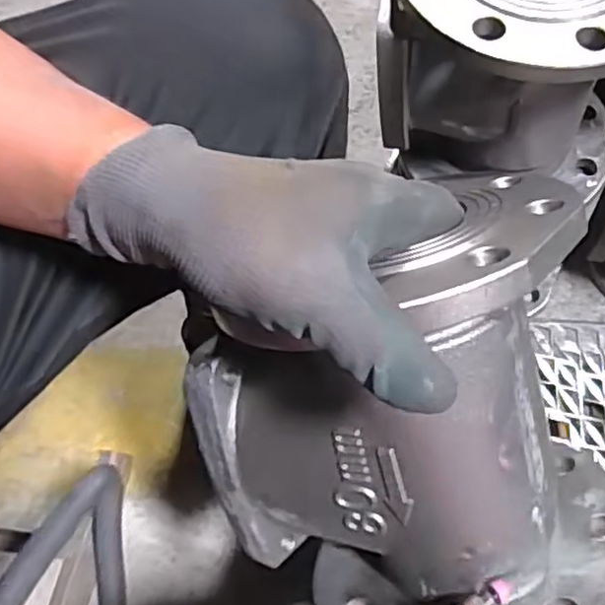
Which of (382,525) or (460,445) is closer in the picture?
(460,445)

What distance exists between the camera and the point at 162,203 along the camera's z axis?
0.867 feet

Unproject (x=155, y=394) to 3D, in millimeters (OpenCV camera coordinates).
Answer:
(-152, 93, 786)

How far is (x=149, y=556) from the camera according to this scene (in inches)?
28.51

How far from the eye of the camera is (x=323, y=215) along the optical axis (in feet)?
0.836

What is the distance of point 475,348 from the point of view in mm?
310

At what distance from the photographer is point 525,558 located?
14.14 inches

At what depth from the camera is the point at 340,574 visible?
430 millimetres

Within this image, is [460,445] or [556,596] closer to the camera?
[460,445]

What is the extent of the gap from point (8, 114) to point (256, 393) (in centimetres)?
18.7

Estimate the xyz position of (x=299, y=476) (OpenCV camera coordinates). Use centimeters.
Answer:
(0.2, 9.0, 37.6)

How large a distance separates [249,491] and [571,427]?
267mm

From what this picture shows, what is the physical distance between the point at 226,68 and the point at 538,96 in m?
0.221

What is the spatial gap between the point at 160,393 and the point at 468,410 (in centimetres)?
52.3

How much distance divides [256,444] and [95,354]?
45.4cm

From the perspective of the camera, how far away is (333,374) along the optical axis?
34.3 centimetres

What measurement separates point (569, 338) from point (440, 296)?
32.8 centimetres

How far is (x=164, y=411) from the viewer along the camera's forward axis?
0.782m

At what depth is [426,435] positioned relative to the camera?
12.94 inches

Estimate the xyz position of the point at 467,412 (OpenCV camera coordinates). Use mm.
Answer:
(82, 52, 319)

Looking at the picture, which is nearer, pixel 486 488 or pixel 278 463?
pixel 486 488
